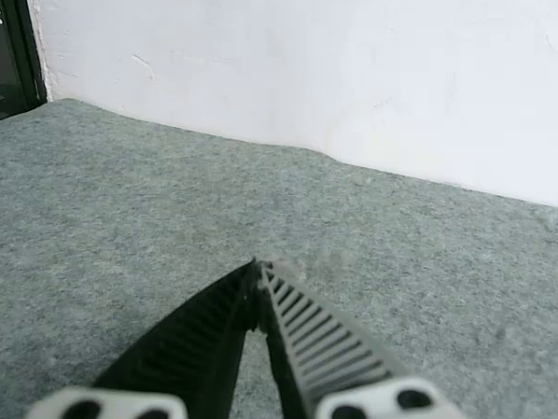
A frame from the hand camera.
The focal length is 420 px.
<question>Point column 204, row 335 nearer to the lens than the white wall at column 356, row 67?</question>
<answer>Yes.</answer>
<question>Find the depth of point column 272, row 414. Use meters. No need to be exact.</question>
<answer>0.21 m.</answer>
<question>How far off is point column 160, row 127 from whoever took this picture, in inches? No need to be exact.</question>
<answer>19 in.</answer>
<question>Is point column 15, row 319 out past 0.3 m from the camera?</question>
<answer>No.</answer>
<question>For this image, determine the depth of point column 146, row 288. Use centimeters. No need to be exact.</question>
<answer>28 cm.</answer>
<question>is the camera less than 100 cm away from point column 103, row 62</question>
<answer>Yes.</answer>
